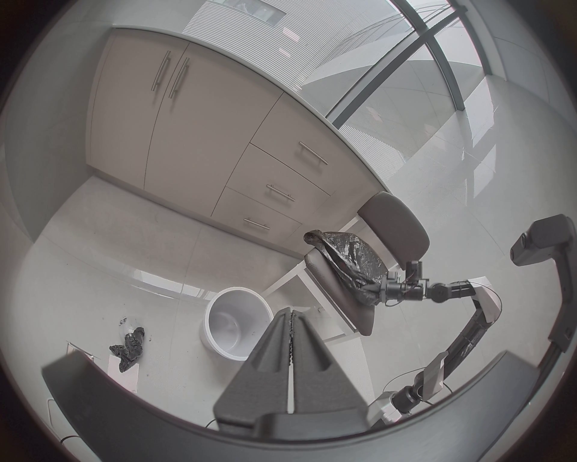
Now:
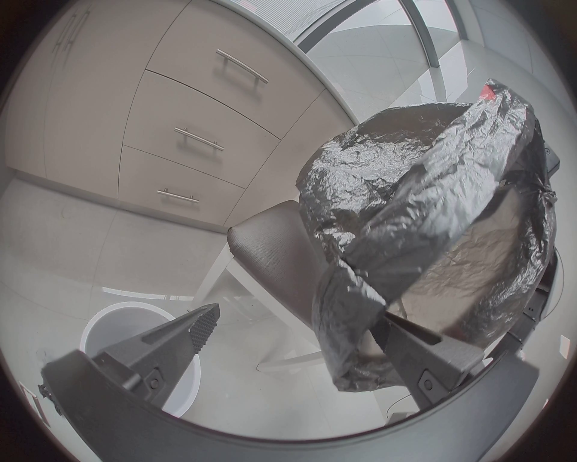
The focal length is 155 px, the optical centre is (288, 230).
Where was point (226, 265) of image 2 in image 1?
[297, 274]
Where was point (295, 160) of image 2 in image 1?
[338, 208]
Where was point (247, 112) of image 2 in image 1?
[312, 179]
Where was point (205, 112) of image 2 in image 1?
[286, 177]
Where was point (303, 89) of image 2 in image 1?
[348, 166]
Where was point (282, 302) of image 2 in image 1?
[327, 294]
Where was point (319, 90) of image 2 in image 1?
[358, 166]
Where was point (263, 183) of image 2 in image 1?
[314, 221]
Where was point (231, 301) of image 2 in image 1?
[280, 301]
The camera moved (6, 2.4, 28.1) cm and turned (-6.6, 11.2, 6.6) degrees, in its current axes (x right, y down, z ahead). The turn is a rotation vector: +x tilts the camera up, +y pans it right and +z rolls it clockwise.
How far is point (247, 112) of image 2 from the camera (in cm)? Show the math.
Same point in image 1: (312, 179)
Lens distortion: too large to triangulate
Estimated depth ~ 36.2 cm
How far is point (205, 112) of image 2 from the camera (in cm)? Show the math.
Same point in image 1: (286, 177)
Lens distortion: too large to triangulate
Estimated depth ~ 32.2 cm
